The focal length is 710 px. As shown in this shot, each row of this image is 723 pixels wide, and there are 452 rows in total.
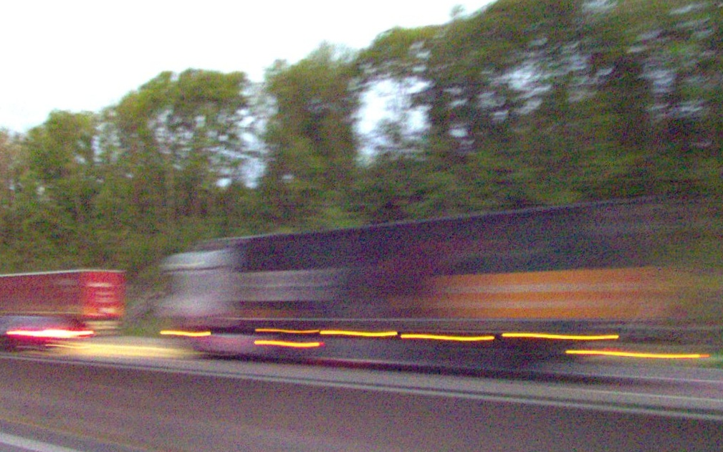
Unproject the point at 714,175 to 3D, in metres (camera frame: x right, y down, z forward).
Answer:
(25.28, -3.35, 53.16)

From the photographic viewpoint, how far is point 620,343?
16165 millimetres

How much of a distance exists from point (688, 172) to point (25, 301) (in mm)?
49288

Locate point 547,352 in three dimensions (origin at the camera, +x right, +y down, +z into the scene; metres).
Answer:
(4.35, 2.88, 16.71)

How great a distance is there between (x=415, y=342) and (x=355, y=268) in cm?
280

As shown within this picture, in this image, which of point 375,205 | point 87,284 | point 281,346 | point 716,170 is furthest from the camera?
point 375,205

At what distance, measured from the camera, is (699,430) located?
4254 mm

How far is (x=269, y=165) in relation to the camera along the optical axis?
7522 centimetres

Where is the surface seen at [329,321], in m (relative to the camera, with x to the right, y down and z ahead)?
(-0.95, 2.71, 20.71)

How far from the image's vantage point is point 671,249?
1516cm

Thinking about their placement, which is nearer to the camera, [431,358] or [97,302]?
[431,358]

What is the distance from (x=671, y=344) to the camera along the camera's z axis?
50.7ft

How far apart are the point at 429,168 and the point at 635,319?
5067cm

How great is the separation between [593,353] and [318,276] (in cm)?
830

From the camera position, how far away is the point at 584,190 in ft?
192

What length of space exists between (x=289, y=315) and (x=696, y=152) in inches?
1872

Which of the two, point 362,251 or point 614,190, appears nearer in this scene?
point 362,251

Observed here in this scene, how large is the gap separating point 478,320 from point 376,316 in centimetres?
305

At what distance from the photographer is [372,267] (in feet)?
64.7

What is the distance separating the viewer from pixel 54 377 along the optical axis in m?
8.86

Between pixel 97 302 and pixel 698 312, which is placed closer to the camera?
pixel 698 312

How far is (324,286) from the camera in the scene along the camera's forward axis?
68.6 ft

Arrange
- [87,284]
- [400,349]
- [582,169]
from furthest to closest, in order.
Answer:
[582,169] → [87,284] → [400,349]
